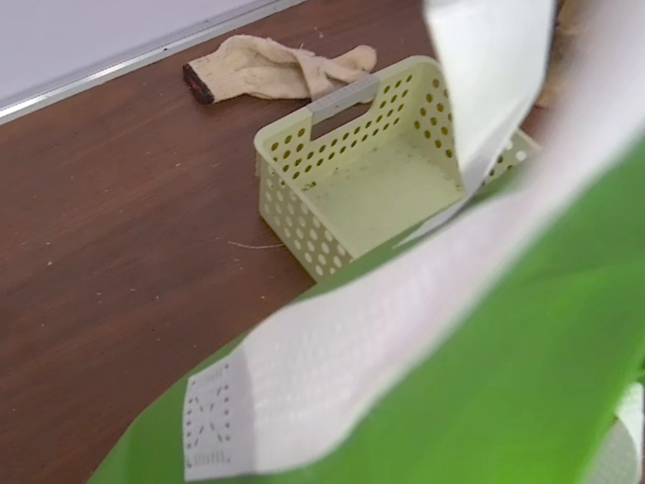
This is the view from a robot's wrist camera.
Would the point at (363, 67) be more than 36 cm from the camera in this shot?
yes
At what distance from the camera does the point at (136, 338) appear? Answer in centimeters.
39.5 cm
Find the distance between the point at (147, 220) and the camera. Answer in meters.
0.458 m
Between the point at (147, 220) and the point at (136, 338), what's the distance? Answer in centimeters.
11.1 cm
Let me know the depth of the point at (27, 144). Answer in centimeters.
48.0 cm
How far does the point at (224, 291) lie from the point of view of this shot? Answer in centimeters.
43.4 cm
